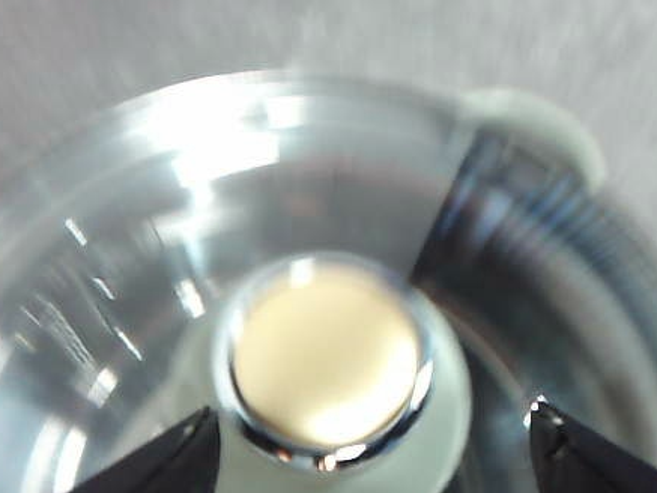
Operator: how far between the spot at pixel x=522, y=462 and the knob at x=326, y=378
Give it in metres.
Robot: 0.163 m
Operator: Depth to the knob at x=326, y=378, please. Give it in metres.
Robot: 0.140 m
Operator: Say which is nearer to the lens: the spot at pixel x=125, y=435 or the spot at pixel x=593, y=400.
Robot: the spot at pixel x=593, y=400
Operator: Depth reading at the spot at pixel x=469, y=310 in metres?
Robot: 0.279 m
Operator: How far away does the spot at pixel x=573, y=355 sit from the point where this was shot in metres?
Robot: 0.240 m
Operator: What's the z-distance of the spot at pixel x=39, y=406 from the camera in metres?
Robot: 0.224 m
